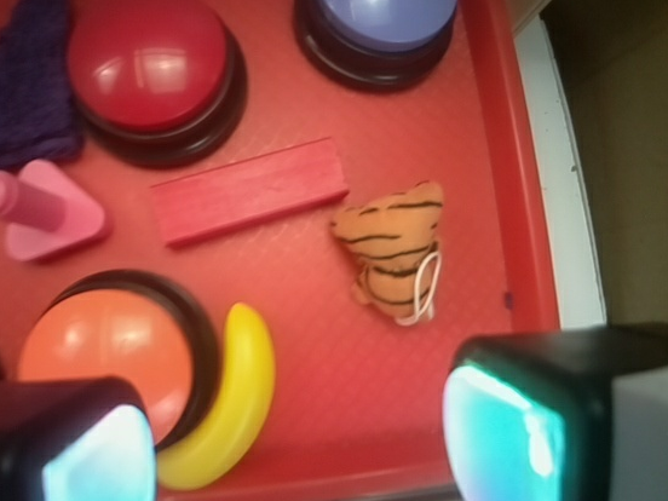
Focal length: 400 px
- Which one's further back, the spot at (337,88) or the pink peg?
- The spot at (337,88)
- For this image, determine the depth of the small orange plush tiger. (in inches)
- Approximately 6.8 inches
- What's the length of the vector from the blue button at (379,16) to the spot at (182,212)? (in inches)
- Approximately 5.2 inches
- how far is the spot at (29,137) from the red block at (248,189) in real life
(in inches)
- Approximately 4.3 inches
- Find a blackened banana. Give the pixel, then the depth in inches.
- I don't see a blackened banana.
